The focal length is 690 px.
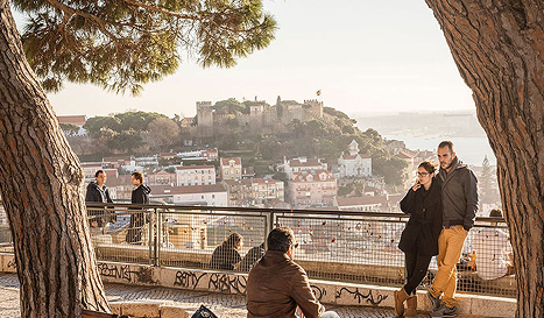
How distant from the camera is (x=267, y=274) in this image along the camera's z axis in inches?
179

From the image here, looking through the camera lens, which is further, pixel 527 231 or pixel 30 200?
pixel 30 200

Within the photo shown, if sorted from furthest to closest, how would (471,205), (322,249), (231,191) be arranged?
(231,191)
(322,249)
(471,205)

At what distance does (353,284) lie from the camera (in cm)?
784

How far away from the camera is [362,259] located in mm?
8056

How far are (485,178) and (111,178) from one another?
39412 millimetres

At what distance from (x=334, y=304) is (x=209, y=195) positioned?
6768 centimetres

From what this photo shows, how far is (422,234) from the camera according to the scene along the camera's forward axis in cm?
689

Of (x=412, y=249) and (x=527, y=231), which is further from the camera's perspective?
(x=412, y=249)

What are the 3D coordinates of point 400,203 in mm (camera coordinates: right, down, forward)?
(1309, 452, 6981)

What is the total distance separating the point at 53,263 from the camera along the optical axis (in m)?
5.40

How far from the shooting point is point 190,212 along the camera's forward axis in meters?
9.08

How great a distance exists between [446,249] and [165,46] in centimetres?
651

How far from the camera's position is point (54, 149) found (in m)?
5.40

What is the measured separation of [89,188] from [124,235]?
5.93 ft

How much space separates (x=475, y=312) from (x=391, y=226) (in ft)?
4.17

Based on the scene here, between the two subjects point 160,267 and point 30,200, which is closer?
point 30,200

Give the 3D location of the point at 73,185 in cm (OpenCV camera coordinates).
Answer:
(-158, 21, 557)

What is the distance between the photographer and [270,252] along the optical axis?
4600 millimetres

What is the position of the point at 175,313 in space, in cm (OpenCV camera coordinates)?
(-99, 159, 709)

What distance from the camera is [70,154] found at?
558 centimetres

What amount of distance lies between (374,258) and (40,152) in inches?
163

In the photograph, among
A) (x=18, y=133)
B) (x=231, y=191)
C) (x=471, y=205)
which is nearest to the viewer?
(x=18, y=133)
